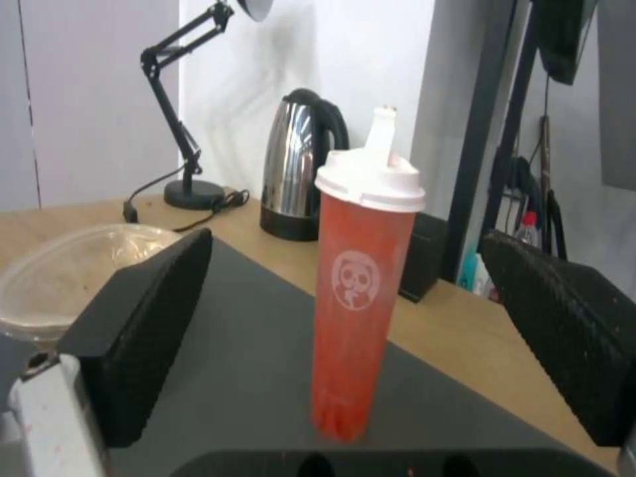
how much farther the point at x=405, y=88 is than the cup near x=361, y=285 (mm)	410
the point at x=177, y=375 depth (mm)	328
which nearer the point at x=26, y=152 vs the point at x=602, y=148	point at x=26, y=152
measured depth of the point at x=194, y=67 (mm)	1077
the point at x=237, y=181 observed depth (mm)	1020
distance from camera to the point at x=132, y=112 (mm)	1046
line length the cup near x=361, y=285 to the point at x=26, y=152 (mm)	1143
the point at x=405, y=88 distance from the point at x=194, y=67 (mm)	756
